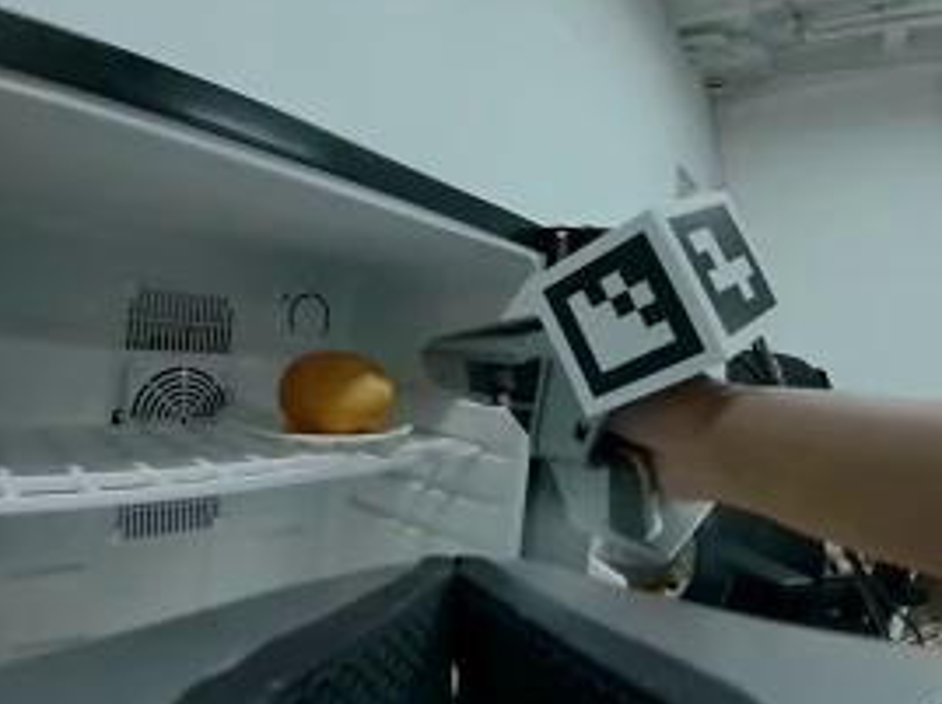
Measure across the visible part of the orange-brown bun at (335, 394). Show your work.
Actual size: about 8.1 cm
Edges: (278, 394), (393, 394)
Size in pixels = 393 - 278 = 115 px
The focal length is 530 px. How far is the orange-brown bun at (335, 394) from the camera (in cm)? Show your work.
Distance = focal length * actual size / size in pixels = 530 * 8.1 / 115 = 37.3 cm
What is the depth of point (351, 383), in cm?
35.2
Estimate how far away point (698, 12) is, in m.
2.760
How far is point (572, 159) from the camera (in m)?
1.793
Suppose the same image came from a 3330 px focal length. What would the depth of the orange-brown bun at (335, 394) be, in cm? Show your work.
Distance = focal length * actual size / size in pixels = 3330 * 8.1 / 115 = 234.5 cm
